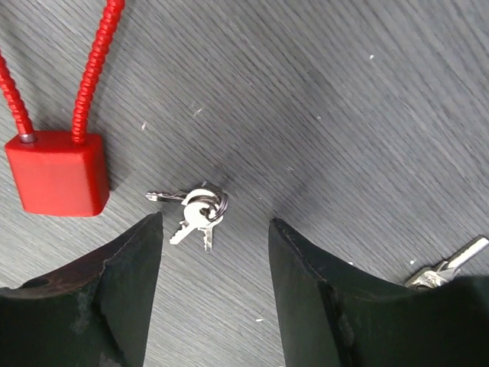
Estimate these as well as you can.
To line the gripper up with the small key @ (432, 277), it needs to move 10 centimeters to the right.
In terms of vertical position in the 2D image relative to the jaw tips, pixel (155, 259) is further down.
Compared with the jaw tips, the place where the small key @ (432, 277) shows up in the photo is lower.
